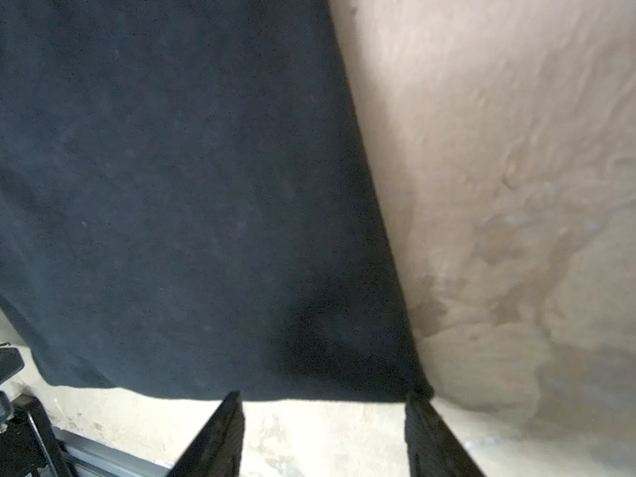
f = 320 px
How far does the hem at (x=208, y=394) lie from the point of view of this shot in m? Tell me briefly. Roughly 0.144m.
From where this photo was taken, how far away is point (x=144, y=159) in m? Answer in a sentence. I'd say 0.104m.
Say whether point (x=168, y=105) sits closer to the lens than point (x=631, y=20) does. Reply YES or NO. NO
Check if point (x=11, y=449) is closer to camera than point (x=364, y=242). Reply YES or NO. NO
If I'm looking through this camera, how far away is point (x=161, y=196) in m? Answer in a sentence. It's roughly 0.107m from the lens.
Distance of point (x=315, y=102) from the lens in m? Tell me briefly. Somewhere near 0.083m.
